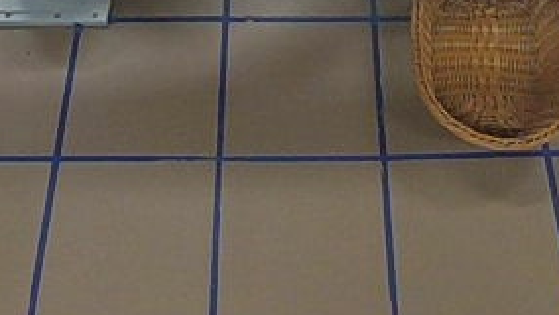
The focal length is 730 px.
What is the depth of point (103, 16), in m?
1.181
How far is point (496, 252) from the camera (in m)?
0.994
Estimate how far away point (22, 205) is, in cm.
102.7
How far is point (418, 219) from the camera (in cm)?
101.3
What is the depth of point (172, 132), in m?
1.082
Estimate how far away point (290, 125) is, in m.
1.087
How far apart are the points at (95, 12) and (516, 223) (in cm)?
72.1
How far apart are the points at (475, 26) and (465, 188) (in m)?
0.263
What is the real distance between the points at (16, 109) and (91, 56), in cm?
13.7
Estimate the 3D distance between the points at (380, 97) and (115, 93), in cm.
40.7
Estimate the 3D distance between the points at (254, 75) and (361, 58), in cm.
16.9
